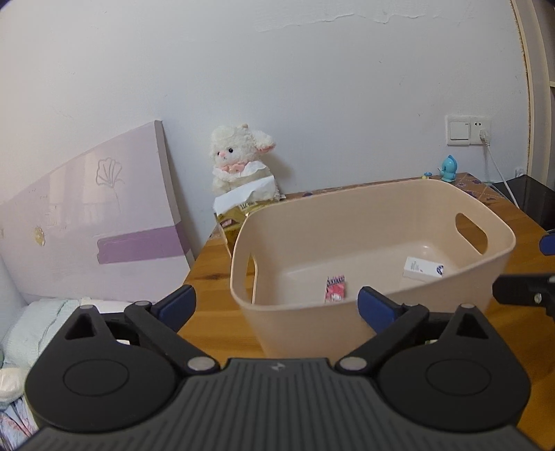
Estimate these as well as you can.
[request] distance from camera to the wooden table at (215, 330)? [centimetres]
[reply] About 33.3 centimetres.
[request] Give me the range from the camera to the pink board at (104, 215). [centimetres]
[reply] I'd say 70.2 centimetres.
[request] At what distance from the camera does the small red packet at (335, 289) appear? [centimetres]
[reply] Its depth is about 32.8 centimetres.
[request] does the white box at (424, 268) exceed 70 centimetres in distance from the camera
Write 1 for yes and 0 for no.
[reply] 0
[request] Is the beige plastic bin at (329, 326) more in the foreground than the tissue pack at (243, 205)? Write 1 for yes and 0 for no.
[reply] 1
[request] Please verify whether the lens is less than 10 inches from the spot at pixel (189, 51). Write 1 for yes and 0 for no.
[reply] 0
